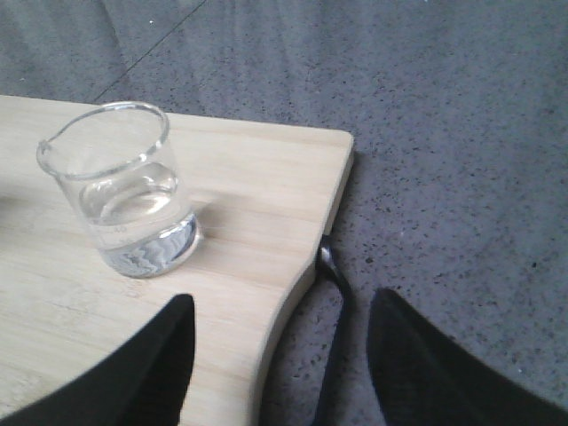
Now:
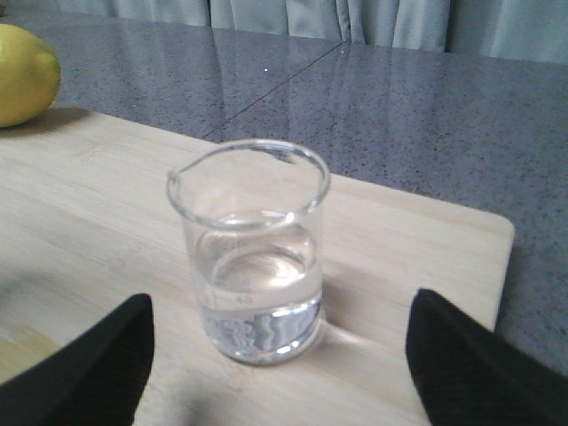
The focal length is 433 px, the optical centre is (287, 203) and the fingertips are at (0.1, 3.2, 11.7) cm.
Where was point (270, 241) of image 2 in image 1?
[141, 181]
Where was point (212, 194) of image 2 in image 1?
[82, 154]
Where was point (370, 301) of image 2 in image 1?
[238, 215]
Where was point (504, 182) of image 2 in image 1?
[360, 100]
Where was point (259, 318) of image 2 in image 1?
[147, 242]
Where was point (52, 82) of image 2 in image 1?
out of view
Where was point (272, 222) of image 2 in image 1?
[133, 165]
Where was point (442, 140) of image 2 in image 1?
[312, 71]
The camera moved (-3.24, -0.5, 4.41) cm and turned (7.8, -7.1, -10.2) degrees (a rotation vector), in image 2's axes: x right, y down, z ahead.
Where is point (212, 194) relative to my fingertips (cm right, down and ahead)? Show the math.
In image 1: (82, 154)
Lens distortion: small
Corrected for the turn = (82, 154) rotated by (-7.8, 7.1, 10.2) degrees = (152, 185)
Disparity in x = 152 − 212 = -60 px
Pixels from centre = 152 − 287 = -135 px
Depth = (focal length × move right − pixels from centre × move ahead) / disparity = (433 × (-3.24) − (-135) × 4.41) / (-60) = (-1402.92 − (-595.35)) / (-60) = -807.57 / (-60) = 13.5 cm
Right of the camera = (x − centre x) × depth / focal length = (212 − 287) × 13.5 / 433 = -2.3 cm
Down from the camera = (y − centre y) × depth / focal length = (194 − 203) × 13.5 / 433 = -0.3 cm
From the fingertips = (right, down, depth) − fingertips = (-2.3, -0.3, 13.5) − (0.1, 3.2, 11.7) = (-2.4, -3.5, 1.8) cm
Is that point where the fingertips would close? no
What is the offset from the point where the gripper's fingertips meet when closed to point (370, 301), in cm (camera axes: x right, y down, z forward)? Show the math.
In image 1: (238, 215)
Lens distortion: small
Corrected for the turn = (238, 215) rotated by (-7.8, 7.1, 10.2) degrees = (285, 270)
Disparity in x = 285 − 370 = -85 px
Pixels from centre = 285 − 287 = -2 px
Depth = (focal length × move right − pixels from centre × move ahead) / disparity = (433 × (-3.24) − (-2) × 4.41) / (-85) = (-1402.92 − (-8.82)) / (-85) = -1394.1 / (-85) = 16.4 cm
Right of the camera = (x − centre x) × depth / focal length = (370 − 287) × 16.4 / 433 = 3.1 cm
Down from the camera = (y − centre y) × depth / focal length = (301 − 203) × 16.4 / 433 = 3.7 cm
From the fingertips = (right, down, depth) − fingertips = (3.1, 3.7, 16.4) − (0.1, 3.2, 11.7) = (3.0, 0.5, 4.7) cm
Is that point where the fingertips would close? no
